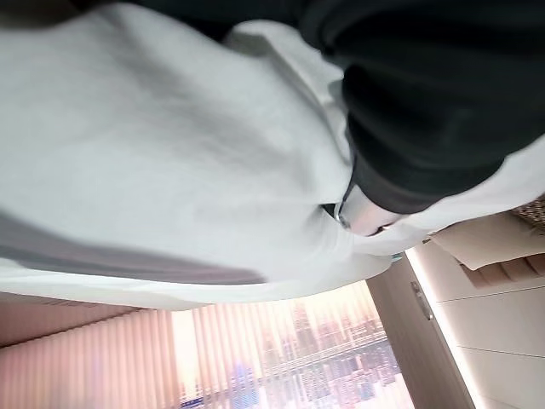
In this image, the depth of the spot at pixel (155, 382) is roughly 199.8 cm.
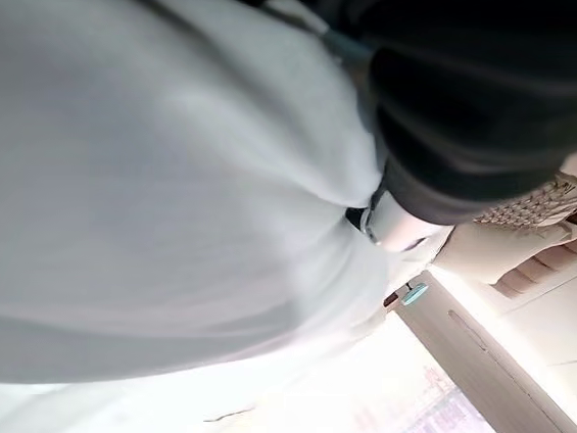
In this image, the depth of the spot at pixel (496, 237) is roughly 121.9 cm.
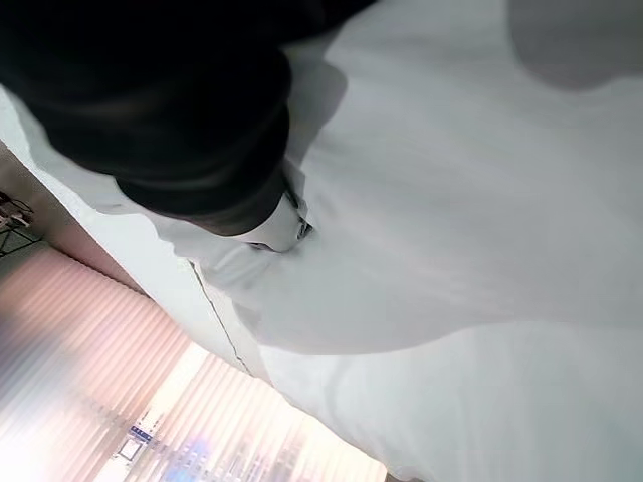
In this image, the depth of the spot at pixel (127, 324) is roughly 207.2 cm.
